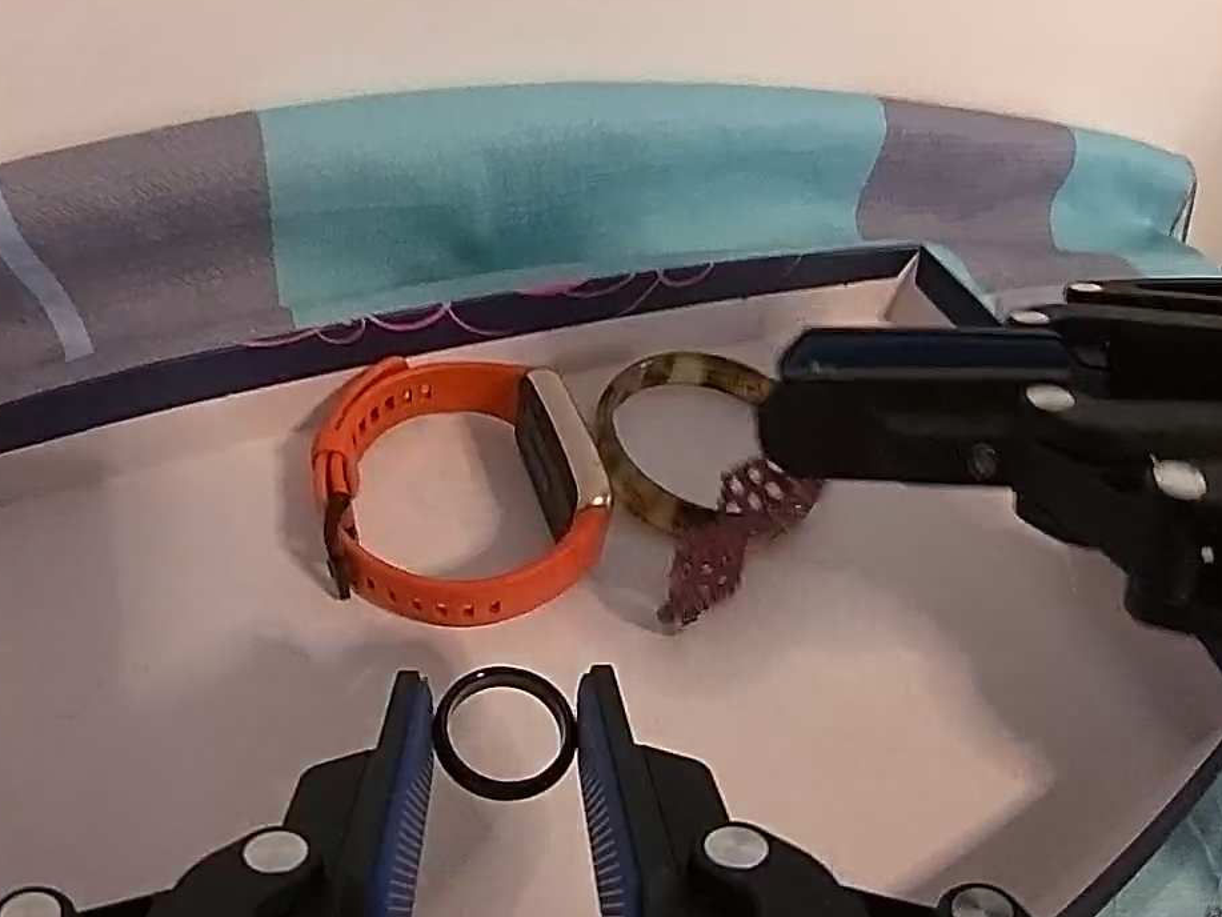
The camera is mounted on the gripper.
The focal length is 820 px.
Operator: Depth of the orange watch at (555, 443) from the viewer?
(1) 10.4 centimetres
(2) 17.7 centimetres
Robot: 2
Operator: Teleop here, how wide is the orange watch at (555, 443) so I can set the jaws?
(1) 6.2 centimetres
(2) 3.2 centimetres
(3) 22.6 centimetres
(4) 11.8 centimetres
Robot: 1
